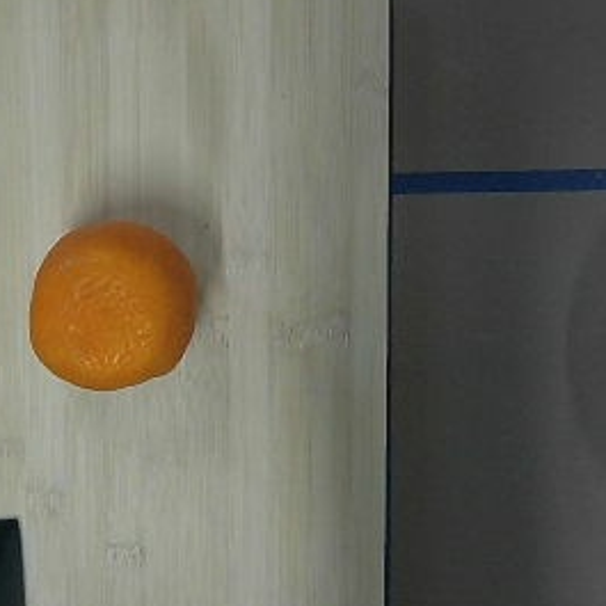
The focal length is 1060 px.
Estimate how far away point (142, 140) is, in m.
0.480
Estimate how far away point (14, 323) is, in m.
0.491
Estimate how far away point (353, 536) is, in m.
0.504
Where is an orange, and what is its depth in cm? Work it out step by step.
Pixel: (113, 309)
Edges: (113, 220), (113, 389)
Size in pixels = 389 - 220 = 169 px
Real size ~ 7.1 cm
Depth = focal length * real size / size in pixels = 1060 * 7.1 / 169 = 44.5 cm
